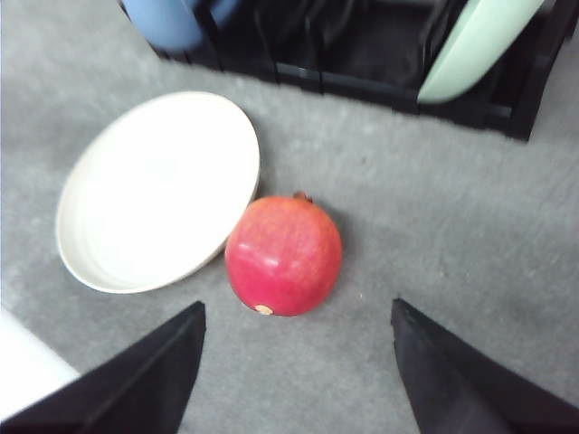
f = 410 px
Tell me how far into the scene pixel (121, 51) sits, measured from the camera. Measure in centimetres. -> 51 centimetres
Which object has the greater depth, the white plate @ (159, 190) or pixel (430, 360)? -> the white plate @ (159, 190)
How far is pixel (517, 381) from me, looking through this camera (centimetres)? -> 8 centimetres
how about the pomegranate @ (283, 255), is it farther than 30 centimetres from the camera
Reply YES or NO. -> NO
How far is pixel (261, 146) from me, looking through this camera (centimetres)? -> 38 centimetres
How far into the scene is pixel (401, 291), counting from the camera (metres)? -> 0.28 metres
